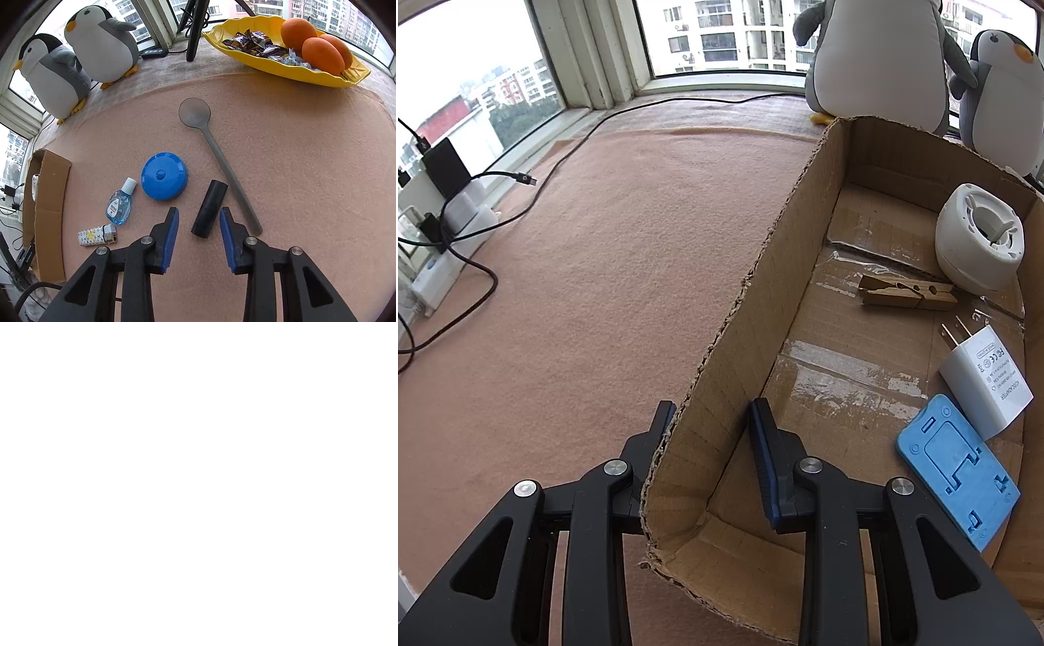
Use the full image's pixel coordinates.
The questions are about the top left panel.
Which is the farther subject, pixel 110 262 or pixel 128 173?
pixel 128 173

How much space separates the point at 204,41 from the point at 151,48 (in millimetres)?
128

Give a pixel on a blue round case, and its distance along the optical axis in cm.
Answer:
(163, 176), 14.9 cm

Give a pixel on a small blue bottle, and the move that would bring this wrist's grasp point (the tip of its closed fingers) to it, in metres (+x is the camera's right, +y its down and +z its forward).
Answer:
(120, 202), offset (-0.088, -0.003, 0.022)

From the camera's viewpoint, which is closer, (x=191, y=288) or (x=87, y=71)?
(x=191, y=288)

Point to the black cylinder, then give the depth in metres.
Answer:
(210,209), 0.129 metres

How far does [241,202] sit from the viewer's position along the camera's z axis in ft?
0.444

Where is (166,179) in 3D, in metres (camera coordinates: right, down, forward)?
(-0.032, 0.007, 0.147)

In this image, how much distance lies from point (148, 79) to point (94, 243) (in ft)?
0.913

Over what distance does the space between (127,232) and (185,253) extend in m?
0.074

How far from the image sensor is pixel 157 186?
0.484 feet

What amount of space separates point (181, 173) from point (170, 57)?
0.255 m

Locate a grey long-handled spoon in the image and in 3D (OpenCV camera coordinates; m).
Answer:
[218,153], at (0.019, -0.018, 0.152)

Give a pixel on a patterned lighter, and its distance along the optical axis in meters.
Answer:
[98,234], 0.153 meters

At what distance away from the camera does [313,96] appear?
148 millimetres

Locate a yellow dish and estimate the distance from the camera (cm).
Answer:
(292, 72), 11.7 cm

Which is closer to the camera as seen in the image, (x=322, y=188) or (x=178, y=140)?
(x=322, y=188)

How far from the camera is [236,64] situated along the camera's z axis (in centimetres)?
19.4

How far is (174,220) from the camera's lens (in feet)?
0.336

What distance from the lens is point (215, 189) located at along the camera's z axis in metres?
0.133

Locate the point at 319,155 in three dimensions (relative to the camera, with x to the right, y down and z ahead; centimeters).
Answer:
(13.2, -1.9, 12.9)

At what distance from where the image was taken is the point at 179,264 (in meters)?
0.134

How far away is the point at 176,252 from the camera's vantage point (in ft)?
0.452
